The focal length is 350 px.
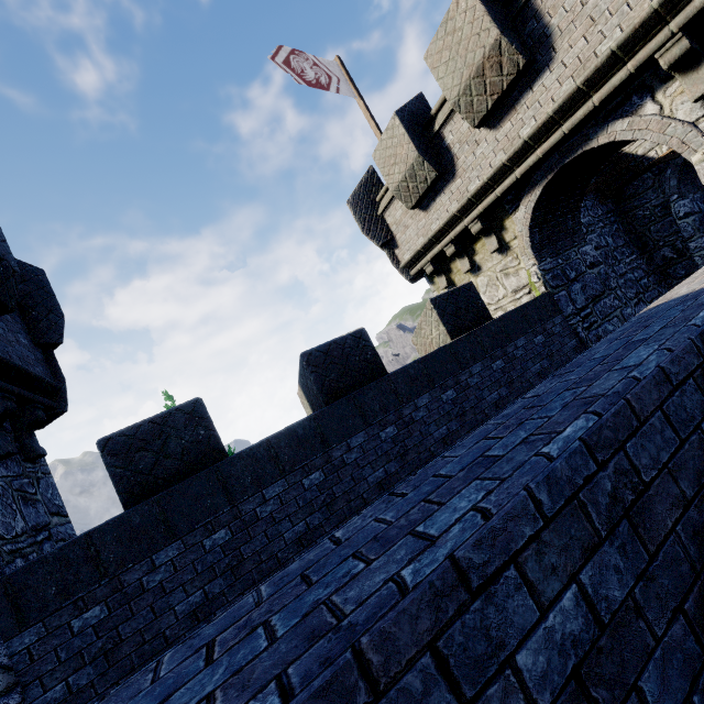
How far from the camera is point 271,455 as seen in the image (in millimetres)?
4652

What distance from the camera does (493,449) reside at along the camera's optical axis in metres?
2.12

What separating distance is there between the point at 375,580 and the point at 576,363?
2696mm

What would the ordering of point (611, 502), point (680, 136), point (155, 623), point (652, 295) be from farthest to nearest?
point (652, 295), point (680, 136), point (155, 623), point (611, 502)

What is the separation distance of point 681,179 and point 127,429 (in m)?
16.5

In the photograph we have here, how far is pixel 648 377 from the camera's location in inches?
83.2

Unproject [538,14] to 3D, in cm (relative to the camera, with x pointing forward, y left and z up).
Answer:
(573, -304, 549)

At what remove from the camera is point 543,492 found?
159cm

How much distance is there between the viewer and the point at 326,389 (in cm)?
585

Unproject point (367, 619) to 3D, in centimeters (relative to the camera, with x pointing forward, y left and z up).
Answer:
(121, -5, -92)

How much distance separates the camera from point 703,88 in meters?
4.79

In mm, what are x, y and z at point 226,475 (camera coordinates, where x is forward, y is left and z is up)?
(4395, 1572, -1545)

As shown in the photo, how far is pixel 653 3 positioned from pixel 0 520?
34.9ft

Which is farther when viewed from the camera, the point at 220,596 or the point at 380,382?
the point at 380,382

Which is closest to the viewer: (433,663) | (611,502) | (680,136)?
(433,663)

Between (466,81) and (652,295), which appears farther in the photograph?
(652,295)

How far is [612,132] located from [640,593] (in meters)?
7.02

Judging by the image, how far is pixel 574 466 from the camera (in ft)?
5.57

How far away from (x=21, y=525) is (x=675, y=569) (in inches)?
269

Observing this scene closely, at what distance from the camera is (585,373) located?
2.69 m

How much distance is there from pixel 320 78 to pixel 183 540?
12.0 m

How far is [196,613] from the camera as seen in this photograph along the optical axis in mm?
3908

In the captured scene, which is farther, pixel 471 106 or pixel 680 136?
pixel 471 106
